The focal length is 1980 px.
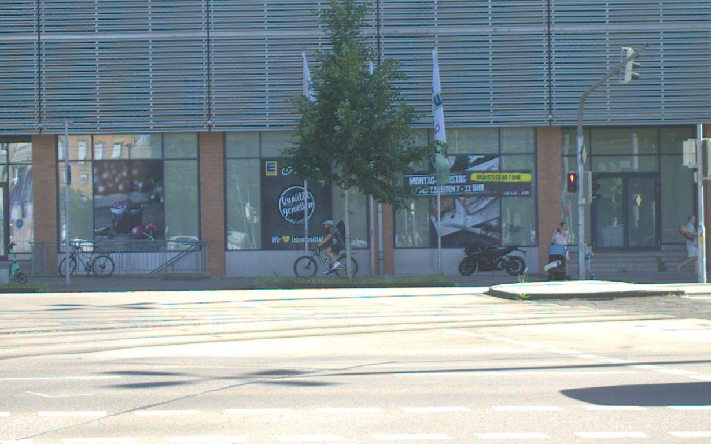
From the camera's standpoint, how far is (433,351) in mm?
21363

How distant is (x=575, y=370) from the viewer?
19.0m

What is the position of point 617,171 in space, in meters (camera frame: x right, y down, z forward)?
(8.57, -1.65, 65.14)

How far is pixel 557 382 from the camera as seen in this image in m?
17.6

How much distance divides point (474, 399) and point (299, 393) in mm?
1451

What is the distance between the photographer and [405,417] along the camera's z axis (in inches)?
582

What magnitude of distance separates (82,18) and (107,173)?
499 cm

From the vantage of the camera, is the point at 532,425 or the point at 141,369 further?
the point at 141,369

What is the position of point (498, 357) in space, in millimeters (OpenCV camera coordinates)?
(1495, 1405, 20669)

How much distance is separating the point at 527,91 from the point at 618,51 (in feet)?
10.1

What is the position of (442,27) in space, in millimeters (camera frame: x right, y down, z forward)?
(2745, -6068, 62448)

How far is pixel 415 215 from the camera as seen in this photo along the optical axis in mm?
63108

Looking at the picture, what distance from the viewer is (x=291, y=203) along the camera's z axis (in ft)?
207

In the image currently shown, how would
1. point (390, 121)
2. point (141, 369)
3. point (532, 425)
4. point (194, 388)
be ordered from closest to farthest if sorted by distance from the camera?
1. point (532, 425)
2. point (194, 388)
3. point (141, 369)
4. point (390, 121)

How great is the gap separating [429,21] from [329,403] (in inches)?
1871

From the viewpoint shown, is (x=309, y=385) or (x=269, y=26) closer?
(x=309, y=385)

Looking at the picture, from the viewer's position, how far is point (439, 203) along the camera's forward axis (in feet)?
207

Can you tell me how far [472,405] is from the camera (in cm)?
1573

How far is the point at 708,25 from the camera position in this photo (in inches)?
2459

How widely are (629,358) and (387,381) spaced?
12.4ft

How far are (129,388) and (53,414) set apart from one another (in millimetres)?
2053

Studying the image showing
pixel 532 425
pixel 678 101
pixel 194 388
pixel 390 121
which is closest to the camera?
pixel 532 425

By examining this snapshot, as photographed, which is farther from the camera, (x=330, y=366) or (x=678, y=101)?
(x=678, y=101)
